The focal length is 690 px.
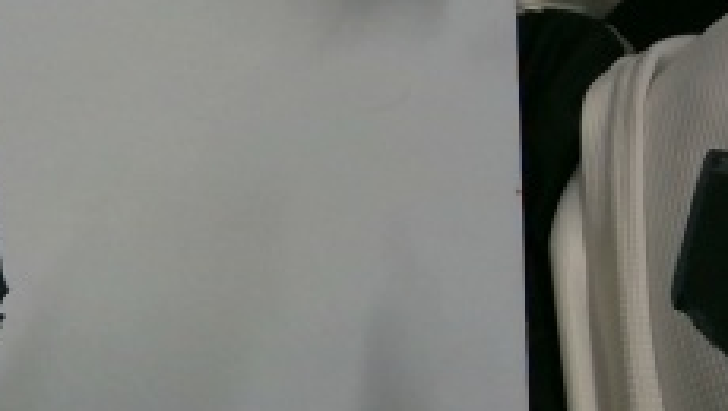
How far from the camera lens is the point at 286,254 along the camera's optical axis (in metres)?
0.23

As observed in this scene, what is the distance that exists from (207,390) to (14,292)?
7.1 cm

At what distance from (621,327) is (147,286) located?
0.522 feet

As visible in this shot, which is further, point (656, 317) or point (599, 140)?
point (599, 140)

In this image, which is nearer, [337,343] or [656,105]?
[337,343]

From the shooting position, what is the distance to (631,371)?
0.24 metres

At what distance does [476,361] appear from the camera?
212mm

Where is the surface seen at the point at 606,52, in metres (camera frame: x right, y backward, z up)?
(0.125, -0.373, 0.081)

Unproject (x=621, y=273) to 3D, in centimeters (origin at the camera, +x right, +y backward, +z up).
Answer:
(8.8, -25.4, -2.3)

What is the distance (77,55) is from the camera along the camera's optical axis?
28.0 cm

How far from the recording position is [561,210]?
28.3 cm

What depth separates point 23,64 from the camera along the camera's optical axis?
27.4cm

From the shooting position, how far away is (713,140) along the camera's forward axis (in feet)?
0.88

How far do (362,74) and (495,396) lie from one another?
0.14 metres

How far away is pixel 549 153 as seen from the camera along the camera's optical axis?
304 millimetres

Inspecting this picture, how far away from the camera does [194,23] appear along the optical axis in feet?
0.99

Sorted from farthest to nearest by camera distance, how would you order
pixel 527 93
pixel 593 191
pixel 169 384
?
pixel 527 93, pixel 593 191, pixel 169 384

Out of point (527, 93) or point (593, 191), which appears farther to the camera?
point (527, 93)

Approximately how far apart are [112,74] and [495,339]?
0.18m

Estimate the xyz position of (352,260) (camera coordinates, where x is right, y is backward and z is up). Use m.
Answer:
(-0.004, -0.230, -0.018)

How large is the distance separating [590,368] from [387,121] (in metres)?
0.11

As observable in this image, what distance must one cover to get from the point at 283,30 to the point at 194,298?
14.2 cm

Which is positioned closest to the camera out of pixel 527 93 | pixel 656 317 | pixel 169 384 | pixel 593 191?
pixel 169 384
